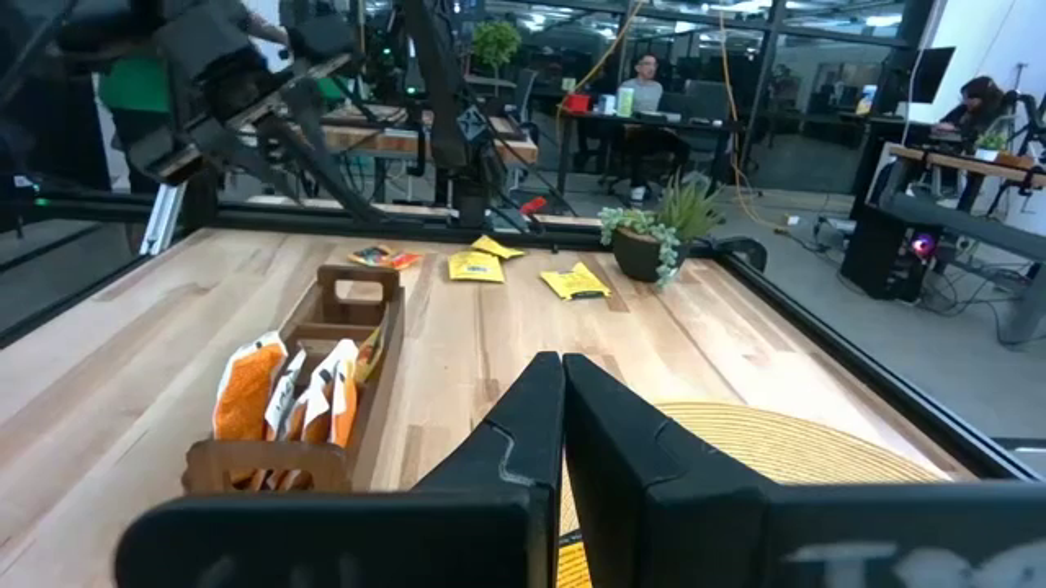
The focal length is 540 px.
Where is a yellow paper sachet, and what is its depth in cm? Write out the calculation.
Location: (474, 267)
Endpoints: (448, 265), (500, 267)
Apparent span = √((500 - 448)² + (267 - 265)²) = 52 px
Real span ≈ 6.4 cm
Depth = focal length · real span / apparent span = 540 · 6.4 / 52 = 66.5 cm
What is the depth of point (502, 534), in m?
0.034
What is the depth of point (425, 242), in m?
0.739
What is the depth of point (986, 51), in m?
3.524
